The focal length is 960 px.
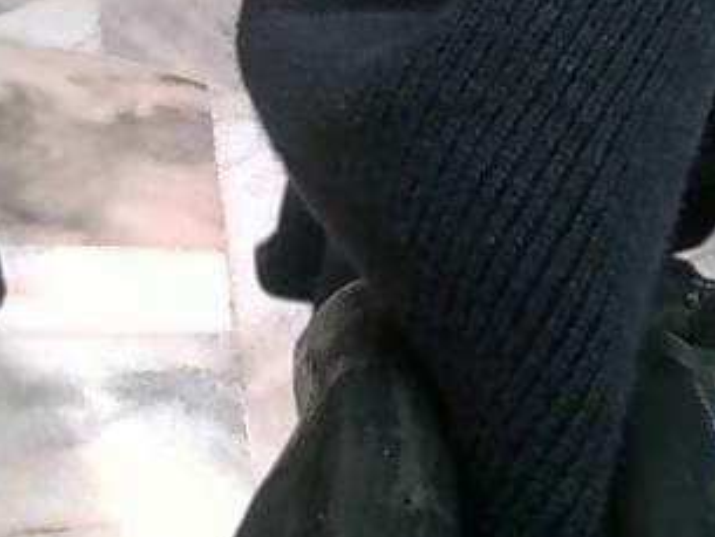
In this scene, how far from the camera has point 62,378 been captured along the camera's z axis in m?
1.000

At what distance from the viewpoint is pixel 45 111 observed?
1246 mm

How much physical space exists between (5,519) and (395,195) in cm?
93.6

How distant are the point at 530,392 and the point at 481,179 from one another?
14 millimetres

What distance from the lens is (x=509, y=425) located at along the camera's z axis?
62 millimetres

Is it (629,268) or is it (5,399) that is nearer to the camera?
(629,268)

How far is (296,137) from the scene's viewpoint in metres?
0.078

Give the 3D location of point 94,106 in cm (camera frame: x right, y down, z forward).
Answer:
(-34.1, -21.1, 125.5)

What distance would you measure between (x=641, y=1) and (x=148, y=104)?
49.11 inches

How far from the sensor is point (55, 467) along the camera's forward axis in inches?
37.03

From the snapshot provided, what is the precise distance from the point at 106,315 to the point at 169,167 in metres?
0.227

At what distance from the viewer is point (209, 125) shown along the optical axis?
124.0 cm

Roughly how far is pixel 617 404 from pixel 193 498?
0.906 meters

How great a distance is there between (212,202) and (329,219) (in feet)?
3.602

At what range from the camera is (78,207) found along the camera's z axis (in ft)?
3.759

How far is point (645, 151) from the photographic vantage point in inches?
2.50

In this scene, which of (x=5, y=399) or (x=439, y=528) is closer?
(x=439, y=528)

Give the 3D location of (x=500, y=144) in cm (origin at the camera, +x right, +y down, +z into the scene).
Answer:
(0.9, -0.8, 6.2)

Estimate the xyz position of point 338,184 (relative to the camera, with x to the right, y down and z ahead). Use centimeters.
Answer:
(-0.1, -0.6, 7.0)

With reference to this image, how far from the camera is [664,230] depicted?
0.066 meters
